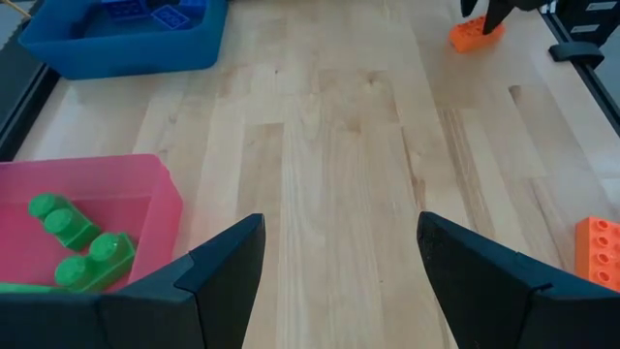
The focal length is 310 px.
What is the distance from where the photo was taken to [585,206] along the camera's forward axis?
1.003 ft

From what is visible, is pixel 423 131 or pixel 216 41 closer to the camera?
pixel 423 131

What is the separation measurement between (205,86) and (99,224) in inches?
8.66

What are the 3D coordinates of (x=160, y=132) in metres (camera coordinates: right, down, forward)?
(-0.196, -0.058, 0.403)

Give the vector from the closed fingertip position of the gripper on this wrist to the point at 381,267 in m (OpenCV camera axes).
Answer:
(0.054, 0.064, 0.183)

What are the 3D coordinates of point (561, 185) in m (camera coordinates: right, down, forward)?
(0.255, 0.008, 0.319)

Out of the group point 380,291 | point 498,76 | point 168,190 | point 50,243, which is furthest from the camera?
point 498,76

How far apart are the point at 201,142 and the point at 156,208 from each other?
128 millimetres

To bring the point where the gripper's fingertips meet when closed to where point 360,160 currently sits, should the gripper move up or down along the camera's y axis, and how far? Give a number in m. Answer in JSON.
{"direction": "up", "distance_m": 0.038}

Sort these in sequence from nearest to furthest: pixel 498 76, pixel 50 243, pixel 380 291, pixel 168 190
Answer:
pixel 380 291 < pixel 168 190 < pixel 50 243 < pixel 498 76

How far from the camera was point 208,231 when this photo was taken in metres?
0.327

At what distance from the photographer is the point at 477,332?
0.075 m

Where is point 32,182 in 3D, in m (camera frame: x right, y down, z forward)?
(-0.300, 0.006, 0.333)

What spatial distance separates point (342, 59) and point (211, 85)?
0.614ft

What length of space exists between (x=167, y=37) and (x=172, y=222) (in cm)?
24.6

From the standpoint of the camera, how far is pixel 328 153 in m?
0.363

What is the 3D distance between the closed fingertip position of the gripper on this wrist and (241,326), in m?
0.044

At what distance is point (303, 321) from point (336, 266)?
0.187ft

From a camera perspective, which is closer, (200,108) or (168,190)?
(168,190)

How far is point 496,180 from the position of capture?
32.8 cm

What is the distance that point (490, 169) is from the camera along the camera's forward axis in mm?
335

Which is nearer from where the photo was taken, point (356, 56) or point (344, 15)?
point (356, 56)

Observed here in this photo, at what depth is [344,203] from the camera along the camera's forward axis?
12.98 inches

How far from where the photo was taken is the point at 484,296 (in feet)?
0.232

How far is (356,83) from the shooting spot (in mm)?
416

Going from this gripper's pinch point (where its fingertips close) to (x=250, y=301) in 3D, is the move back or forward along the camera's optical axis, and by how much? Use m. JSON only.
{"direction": "back", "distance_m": 0.018}

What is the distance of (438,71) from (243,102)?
0.859 feet
